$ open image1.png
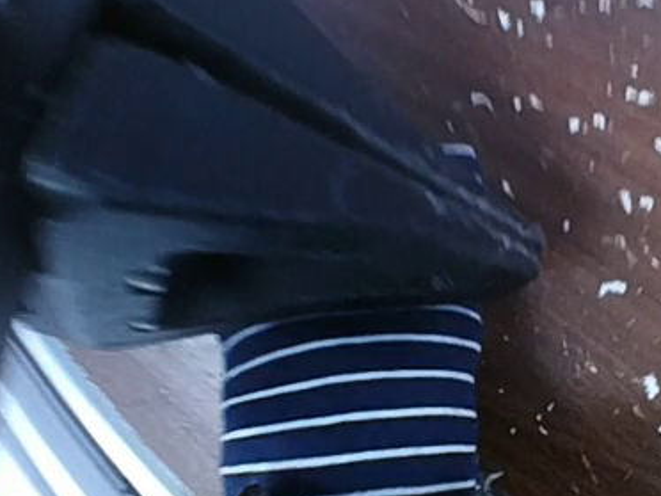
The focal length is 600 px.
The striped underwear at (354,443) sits 3.8in from the camera.
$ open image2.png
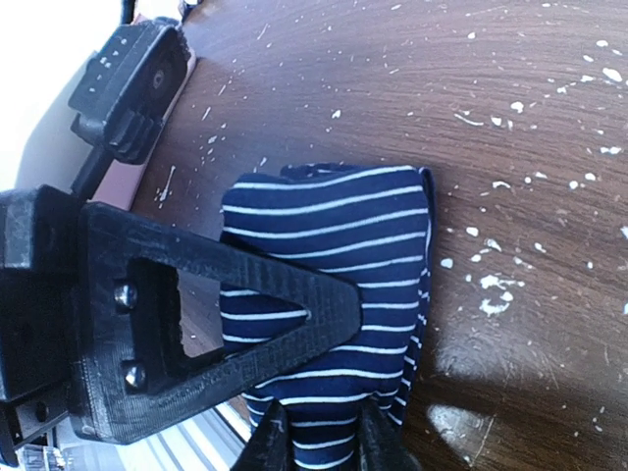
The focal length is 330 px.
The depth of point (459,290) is 3.9in.
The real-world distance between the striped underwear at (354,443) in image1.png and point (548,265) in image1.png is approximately 2.6in.
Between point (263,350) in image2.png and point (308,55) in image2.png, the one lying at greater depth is point (308,55) in image2.png.
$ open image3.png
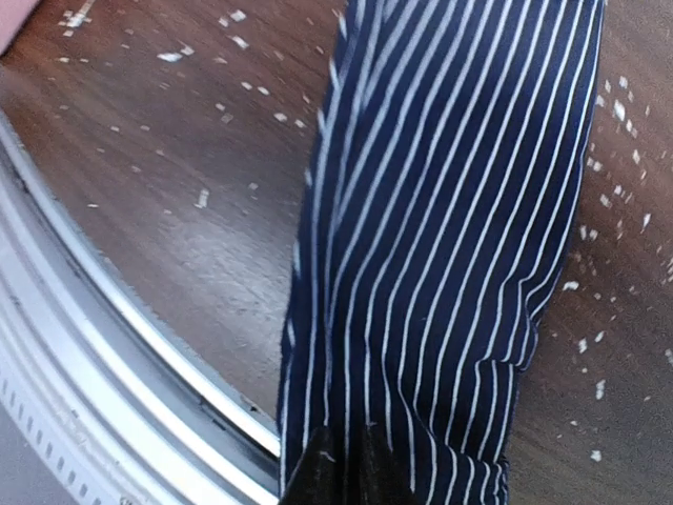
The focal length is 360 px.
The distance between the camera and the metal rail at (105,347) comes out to 5.6in.
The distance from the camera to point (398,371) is 4.7in.
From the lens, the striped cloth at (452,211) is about 4.6in away.
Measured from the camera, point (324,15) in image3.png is 5.0in away.
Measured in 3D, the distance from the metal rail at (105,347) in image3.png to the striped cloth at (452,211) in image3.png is 6.5in.
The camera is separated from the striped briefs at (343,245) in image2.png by 3.8in.
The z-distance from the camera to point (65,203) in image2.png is 2.5in.
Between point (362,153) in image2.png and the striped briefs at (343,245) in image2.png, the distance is 2.2in.
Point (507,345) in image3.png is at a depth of 4.4in.
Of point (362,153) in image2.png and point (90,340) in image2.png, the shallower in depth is point (90,340) in image2.png.
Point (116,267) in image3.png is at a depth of 5.5in.
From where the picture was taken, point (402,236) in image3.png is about 4.7in away.
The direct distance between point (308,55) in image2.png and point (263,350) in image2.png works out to 6.6in.
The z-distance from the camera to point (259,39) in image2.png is 8.9in.
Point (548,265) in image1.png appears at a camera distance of 5.2in.
